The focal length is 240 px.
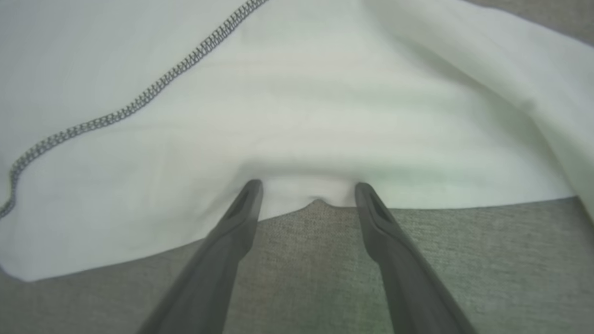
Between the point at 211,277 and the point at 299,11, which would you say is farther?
the point at 299,11

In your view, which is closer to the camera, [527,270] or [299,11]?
[527,270]

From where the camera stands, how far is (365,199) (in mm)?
89

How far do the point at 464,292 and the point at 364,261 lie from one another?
0.133 ft

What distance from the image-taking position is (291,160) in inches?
4.25

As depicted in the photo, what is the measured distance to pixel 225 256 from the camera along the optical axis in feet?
0.23

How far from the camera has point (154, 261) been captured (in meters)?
0.11

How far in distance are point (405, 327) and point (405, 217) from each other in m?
0.05

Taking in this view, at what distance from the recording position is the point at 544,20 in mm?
106

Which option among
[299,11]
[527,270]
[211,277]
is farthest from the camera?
[299,11]

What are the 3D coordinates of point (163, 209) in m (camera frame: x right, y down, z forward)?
(-0.062, 0.020, 0.110)

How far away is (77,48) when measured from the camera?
0.13m

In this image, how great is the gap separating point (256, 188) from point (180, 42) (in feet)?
0.30

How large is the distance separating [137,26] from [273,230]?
0.13 meters

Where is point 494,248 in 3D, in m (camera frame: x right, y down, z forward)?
(0.081, 0.034, 0.095)

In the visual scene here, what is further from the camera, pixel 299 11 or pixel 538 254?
pixel 299 11

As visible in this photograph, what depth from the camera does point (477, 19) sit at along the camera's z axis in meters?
0.10

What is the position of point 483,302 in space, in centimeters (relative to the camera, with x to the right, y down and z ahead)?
(7.3, 5.4, 9.0)

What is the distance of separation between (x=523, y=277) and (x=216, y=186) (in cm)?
13.4

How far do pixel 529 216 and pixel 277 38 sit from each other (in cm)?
13.7

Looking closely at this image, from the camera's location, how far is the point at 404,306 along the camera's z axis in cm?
6.3

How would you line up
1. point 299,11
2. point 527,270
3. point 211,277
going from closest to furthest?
point 211,277 → point 527,270 → point 299,11

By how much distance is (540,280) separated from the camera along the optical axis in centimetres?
8.8
